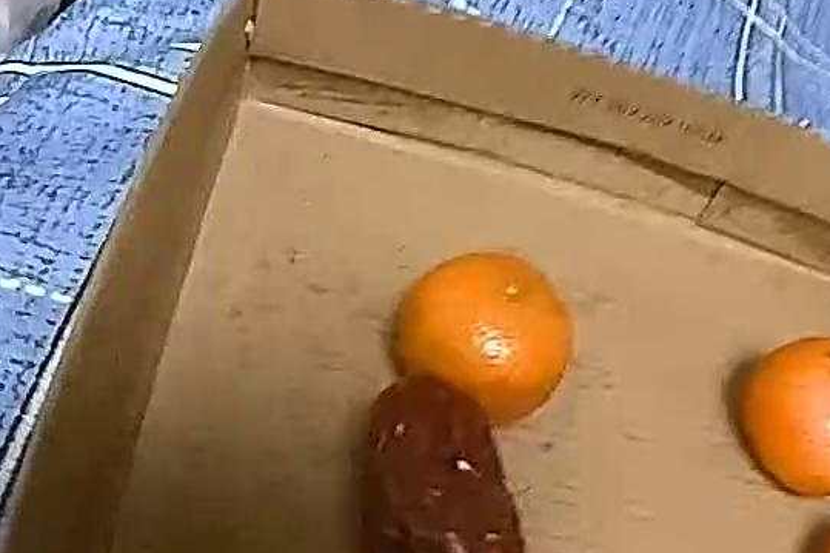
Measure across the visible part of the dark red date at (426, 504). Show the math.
Physical size ~ 2.6 cm
Opposite edges: (358, 510), (514, 498)
Apparent size = sqrt((514 - 358)**2 + (510 - 498)**2) = 156 px
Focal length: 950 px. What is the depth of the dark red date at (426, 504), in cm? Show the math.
Depth = focal length * physical size / apparent size = 950 * 2.6 / 156 = 15.8 cm
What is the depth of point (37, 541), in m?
0.129
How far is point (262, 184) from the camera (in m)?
0.215
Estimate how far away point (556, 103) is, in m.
0.220
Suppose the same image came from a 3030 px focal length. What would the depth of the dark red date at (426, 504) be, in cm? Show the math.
Depth = focal length * physical size / apparent size = 3030 * 2.6 / 156 = 50.5 cm
